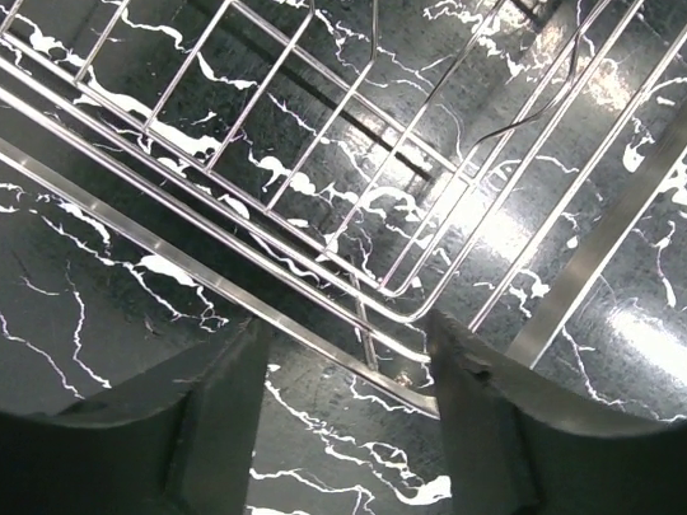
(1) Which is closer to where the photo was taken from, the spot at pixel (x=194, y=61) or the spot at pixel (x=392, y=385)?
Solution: Should be the spot at pixel (x=194, y=61).
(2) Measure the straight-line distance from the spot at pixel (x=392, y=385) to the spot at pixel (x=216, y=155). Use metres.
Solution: About 0.147 m apart.
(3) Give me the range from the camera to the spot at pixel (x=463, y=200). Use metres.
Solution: Estimated at 0.252 m.
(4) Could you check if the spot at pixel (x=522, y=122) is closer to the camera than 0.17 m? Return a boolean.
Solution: false
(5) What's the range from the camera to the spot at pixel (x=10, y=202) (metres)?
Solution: Estimated at 0.220 m.
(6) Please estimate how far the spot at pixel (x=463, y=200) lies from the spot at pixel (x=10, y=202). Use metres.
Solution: Around 0.211 m, point to point.
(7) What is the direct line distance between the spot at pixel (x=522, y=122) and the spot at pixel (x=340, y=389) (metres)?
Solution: Roughly 0.166 m.
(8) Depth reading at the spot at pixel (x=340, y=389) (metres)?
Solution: About 0.259 m from the camera.
